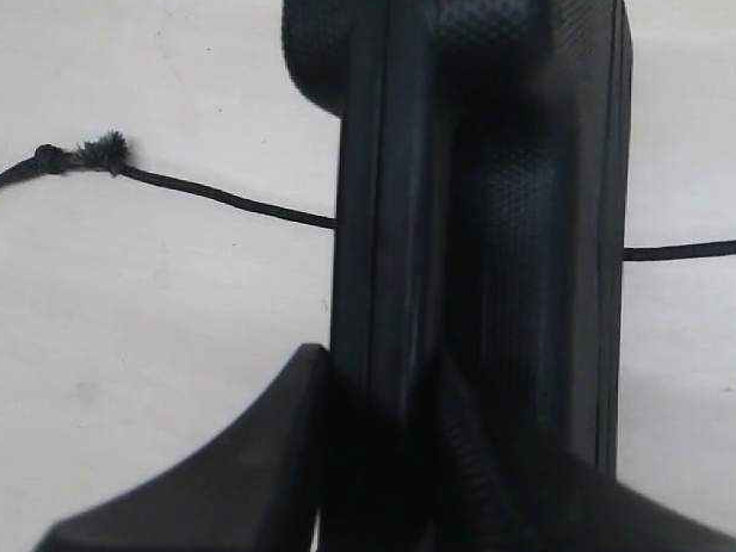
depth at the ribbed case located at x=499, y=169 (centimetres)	12.3
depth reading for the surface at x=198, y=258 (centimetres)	35.9
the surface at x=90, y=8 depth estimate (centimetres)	38.4
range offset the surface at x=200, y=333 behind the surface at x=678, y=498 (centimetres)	7.4
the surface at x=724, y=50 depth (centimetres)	27.7
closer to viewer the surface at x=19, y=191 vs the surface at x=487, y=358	surface at x=487, y=358
